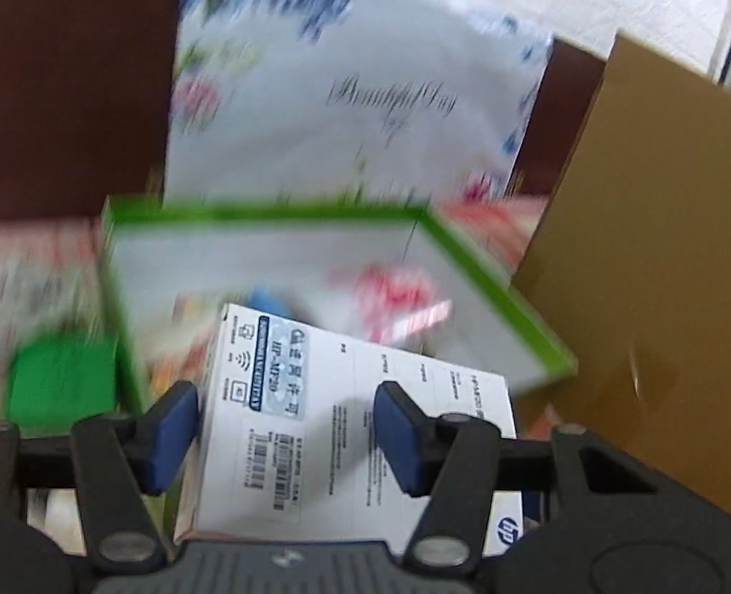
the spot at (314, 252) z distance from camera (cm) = 42.6
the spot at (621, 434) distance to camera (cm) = 33.2
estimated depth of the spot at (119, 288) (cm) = 26.0
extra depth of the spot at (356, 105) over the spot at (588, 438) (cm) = 40.2
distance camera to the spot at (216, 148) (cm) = 43.9
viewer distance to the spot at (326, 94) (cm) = 46.8
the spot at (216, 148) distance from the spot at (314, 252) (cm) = 13.0
